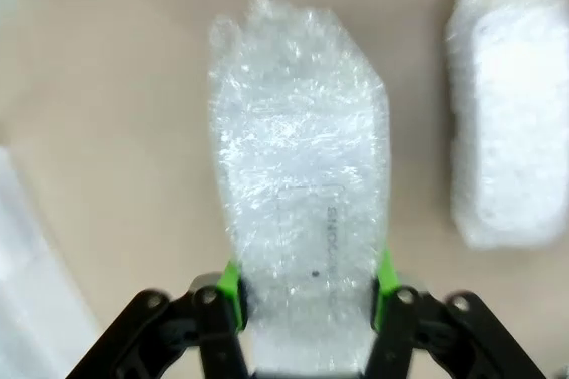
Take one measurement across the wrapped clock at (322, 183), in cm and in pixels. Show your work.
Physical size ≈ 5.2 cm
Edge pixels: (219, 187), (387, 182)
Size in the image = √((387 - 219)² + (187 - 182)²) = 168 px
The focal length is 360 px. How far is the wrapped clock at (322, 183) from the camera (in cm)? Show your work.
Depth = focal length × physical size / size in the image = 360 × 5.2 / 168 = 11.1 cm
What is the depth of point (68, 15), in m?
0.280
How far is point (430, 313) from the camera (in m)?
0.094
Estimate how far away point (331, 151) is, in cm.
10.6
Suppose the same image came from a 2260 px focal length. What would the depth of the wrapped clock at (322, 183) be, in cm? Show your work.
Depth = focal length × physical size / size in the image = 2260 × 5.2 / 168 = 70.0 cm
